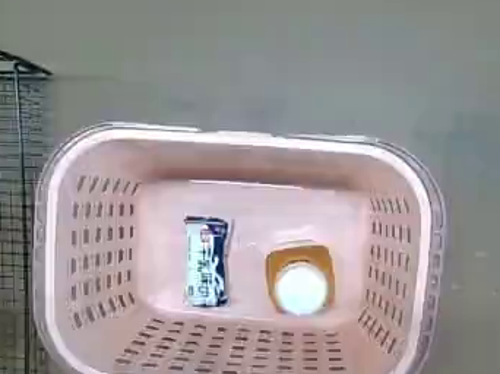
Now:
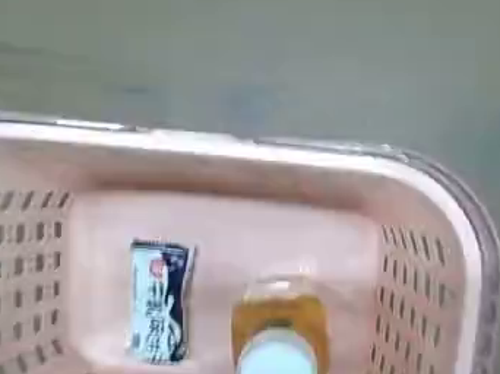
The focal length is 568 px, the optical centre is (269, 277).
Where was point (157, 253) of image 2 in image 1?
[204, 225]
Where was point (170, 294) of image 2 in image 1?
[215, 255]
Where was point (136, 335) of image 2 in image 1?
[190, 287]
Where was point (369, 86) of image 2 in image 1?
[357, 98]
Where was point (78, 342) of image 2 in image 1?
[144, 295]
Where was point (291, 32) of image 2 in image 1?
[299, 60]
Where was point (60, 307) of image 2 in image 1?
[132, 268]
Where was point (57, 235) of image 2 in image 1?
[131, 214]
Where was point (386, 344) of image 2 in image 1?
[376, 283]
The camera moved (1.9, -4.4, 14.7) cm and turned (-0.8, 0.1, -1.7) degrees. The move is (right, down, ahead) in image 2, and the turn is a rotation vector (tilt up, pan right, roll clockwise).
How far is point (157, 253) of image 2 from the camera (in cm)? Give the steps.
In image 1: (204, 225)
Lens distortion: small
Without the rotation = (204, 225) rotated by (0.8, -0.1, 1.7) degrees = (205, 215)
Shift in x = 205 - 157 = 48 px
Pixels from centre = 205 - 269 = -64 px
Depth = (focal length × move right - pixels from centre × move ahead) / shift = (568 × 1.9 - (-64) × 14.7) / 48 = (1079.2 - (-940.8)) / 48 = 2020 / 48 = 42.1 cm
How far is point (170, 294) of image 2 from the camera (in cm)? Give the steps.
In image 1: (215, 255)
Lens distortion: small
Without the rotation = (215, 255) rotated by (0.8, -0.1, 1.7) degrees = (215, 245)
Shift in y = 245 - 294 = -49 px
Pixels from centre = 245 - 277 = -32 px
Depth = (focal length × move down - pixels from centre × move ahead) / shift = (568 × (-4.4) - (-32) × 14.7) / (-49) = (-2499.2 - (-470.4)) / (-49) = -2028.8 / (-49) = 41.4 cm
